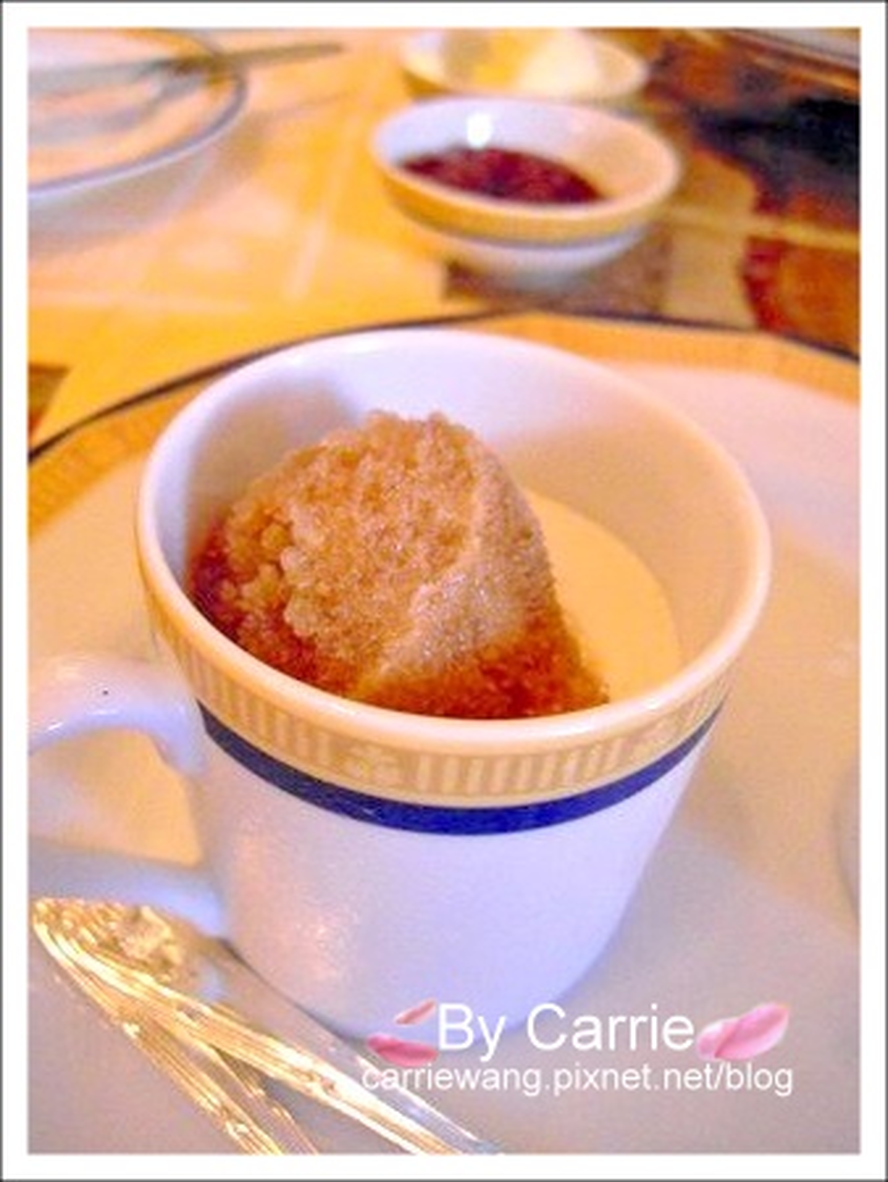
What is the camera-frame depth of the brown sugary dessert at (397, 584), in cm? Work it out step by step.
Edges: (189, 579), (555, 579)
Actual size across the line of sight ≈ 4.2 cm
Apparent size = 555 − 189 = 366 px
Focal length ≈ 960 px
Depth = focal length × actual size ÷ apparent size = 960 × 4.2 ÷ 366 = 11.0 cm
